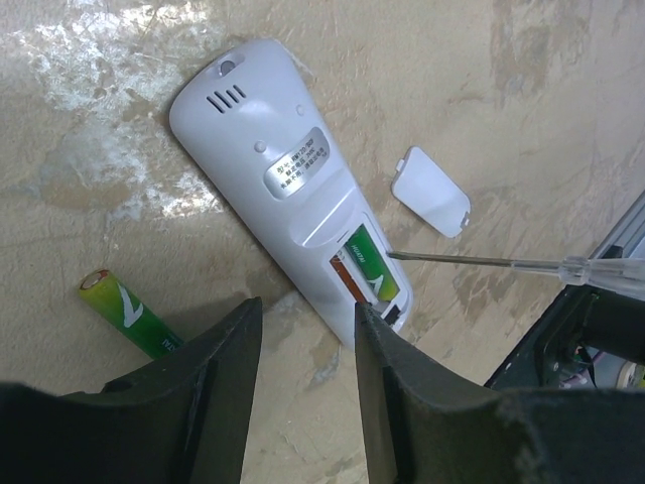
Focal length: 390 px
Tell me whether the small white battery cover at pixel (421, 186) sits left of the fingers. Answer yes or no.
no
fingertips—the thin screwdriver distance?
10.3 centimeters
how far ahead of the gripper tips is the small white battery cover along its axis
7.5 centimeters
